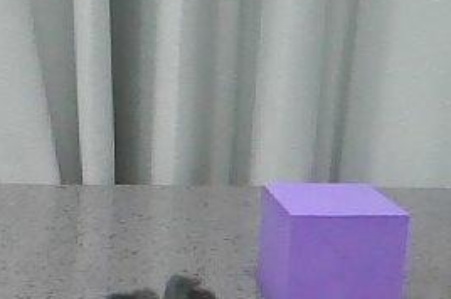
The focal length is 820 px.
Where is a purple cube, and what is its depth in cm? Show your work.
Location: (334, 237)
Endpoints: (259, 254), (406, 254)
Size in the image = 406 - 259 = 147 px
Real size ≈ 7.9 cm
Distance from the camera = focal length * real size / size in the image = 820 * 7.9 / 147 = 44.1 cm
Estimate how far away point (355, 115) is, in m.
0.712
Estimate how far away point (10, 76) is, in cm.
65.2
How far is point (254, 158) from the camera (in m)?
0.697
